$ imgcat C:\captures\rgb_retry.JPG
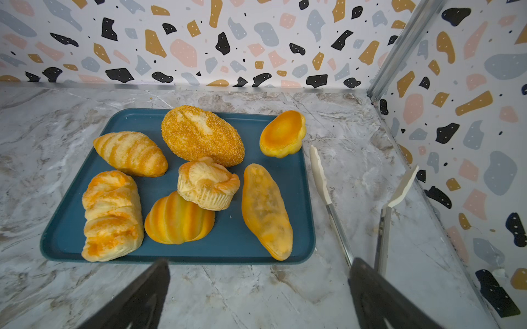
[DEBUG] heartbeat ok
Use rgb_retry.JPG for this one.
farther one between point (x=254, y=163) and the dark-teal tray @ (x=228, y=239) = Point (x=254, y=163).
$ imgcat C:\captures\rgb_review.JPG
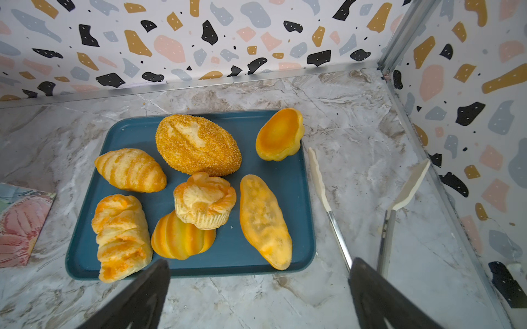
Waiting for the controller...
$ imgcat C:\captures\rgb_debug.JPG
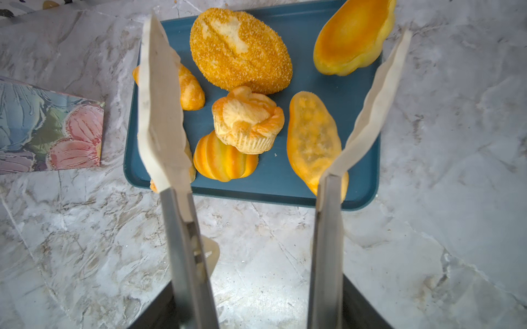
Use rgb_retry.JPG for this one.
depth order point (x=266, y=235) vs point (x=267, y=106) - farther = Point (x=267, y=106).
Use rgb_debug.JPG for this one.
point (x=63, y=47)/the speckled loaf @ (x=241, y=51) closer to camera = The speckled loaf @ (x=241, y=51).
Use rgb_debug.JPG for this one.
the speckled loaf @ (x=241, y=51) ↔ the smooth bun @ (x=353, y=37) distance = 13.0 centimetres.
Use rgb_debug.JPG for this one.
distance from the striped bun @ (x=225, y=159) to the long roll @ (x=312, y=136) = 10.7 centimetres.
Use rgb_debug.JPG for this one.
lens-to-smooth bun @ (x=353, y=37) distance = 20.7 centimetres.
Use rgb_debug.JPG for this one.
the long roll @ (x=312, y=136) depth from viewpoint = 21.1 centimetres.
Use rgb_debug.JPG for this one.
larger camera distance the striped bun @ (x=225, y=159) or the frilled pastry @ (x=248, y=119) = The striped bun.
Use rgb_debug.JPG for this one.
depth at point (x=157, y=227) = 29.7 centimetres.
